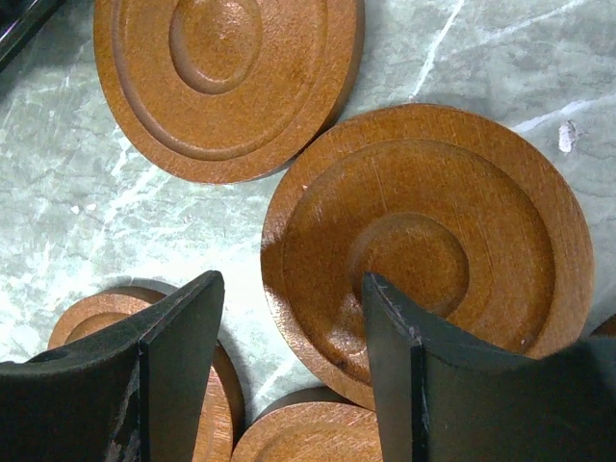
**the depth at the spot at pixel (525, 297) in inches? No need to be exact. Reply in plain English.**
The range from the camera to the spot at pixel (525, 297) is 5 inches.

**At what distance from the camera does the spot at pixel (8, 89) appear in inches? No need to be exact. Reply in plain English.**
The picture puts the spot at pixel (8, 89) at a depth of 8 inches.

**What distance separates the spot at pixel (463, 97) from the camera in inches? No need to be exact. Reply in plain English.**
Judging by eye, the spot at pixel (463, 97) is 5 inches from the camera.

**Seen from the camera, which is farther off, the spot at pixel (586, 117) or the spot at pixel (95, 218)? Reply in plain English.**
Of the spot at pixel (586, 117) and the spot at pixel (95, 218), the one farther from the camera is the spot at pixel (95, 218).

